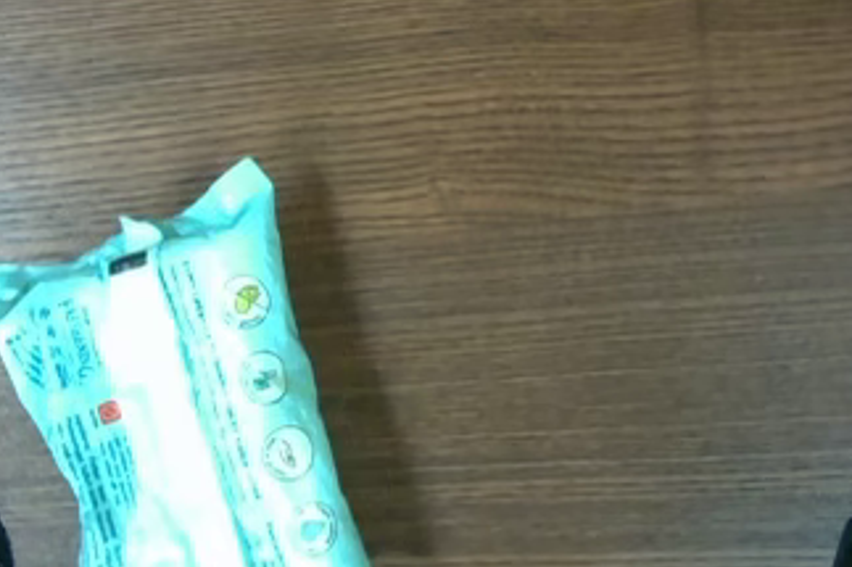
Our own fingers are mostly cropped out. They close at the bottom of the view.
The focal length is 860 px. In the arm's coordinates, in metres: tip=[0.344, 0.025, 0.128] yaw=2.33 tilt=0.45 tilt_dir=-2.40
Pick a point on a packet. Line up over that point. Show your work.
Packet: at (191, 441)
Spot straight below the gripper: (416, 380)
Offset right in the picture ≈ -0.054 m
Offset up in the picture ≈ -0.011 m
Picture right, in the arm's axes = (cos(yaw), sin(yaw)) = (cos(2.33), sin(2.33)) = (-0.688, 0.725)
Picture up, in the arm's axes = (-sin(yaw), cos(yaw)) = (-0.725, -0.688)
Move = offset right × picture right + offset up × picture up = -0.054 × (-0.688, 0.725) + (-0.011) × (-0.725, -0.688) = (0.045, -0.032) m
Goal = tip + move = (0.344, 0.025) + (0.045, -0.032) = (0.389, -0.007) m
Distance to move = √(0.045² + (-0.032)²) = 0.055 m
Lined up already (within 0.02 m)? 0.055 ≥ 0.02, so no
